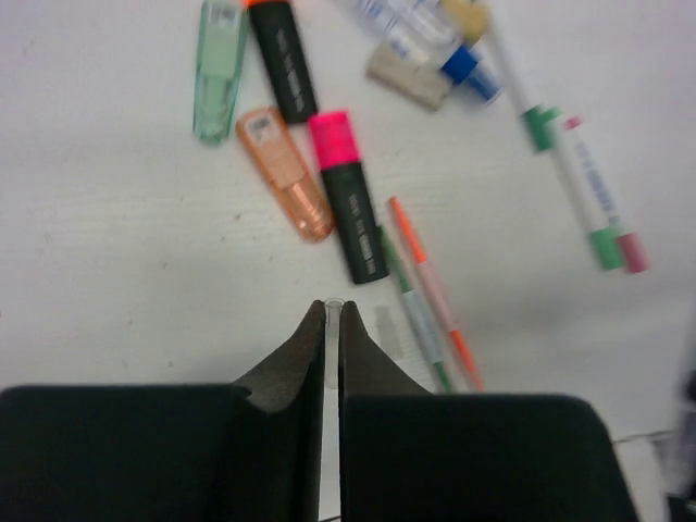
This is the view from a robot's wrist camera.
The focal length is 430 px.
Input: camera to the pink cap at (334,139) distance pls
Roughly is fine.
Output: around 27cm
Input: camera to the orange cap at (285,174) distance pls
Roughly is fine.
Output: around 27cm
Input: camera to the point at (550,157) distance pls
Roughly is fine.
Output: around 35cm
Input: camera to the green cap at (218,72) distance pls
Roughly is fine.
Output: around 27cm
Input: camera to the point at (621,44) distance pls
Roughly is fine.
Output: around 38cm
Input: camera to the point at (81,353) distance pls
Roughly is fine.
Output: around 24cm
